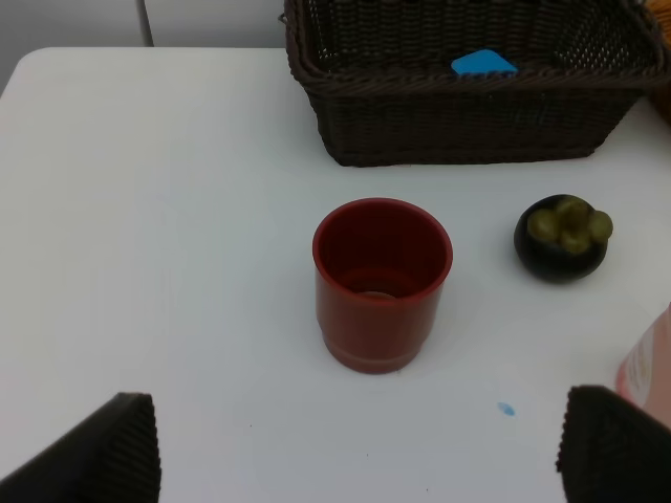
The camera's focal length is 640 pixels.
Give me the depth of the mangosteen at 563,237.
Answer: It's 430 millimeters away.
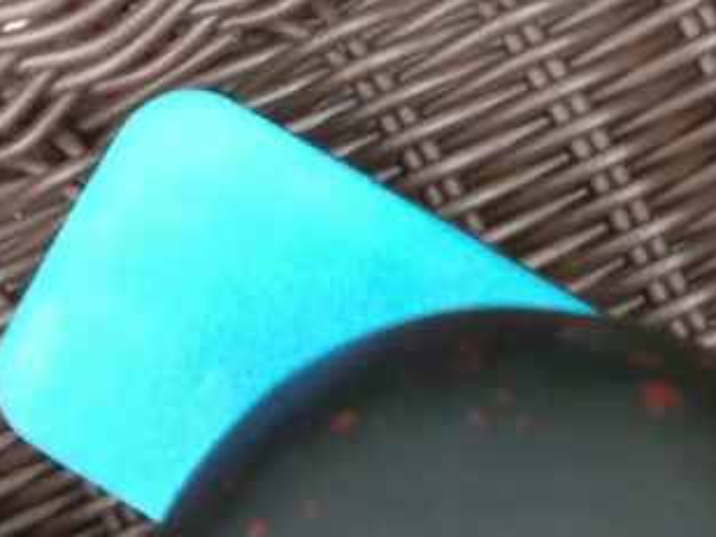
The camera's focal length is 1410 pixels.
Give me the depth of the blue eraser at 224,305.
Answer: It's 185 millimeters away.
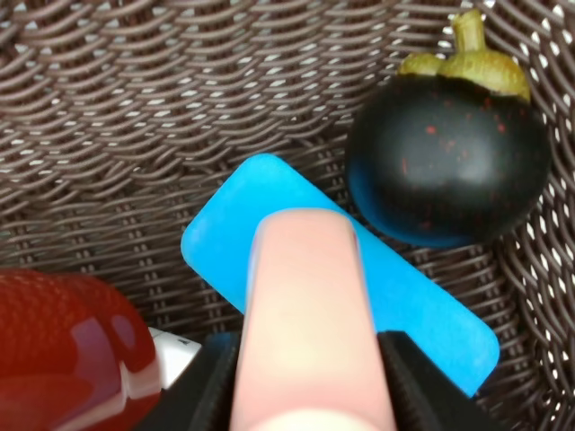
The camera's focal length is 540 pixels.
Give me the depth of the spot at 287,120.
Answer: It's 214 millimeters away.
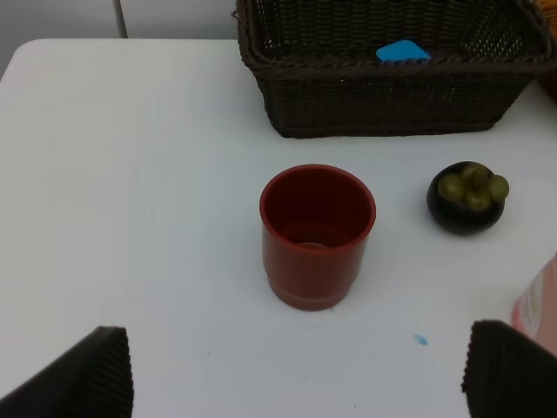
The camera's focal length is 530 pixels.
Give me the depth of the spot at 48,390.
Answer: It's 82 millimeters away.
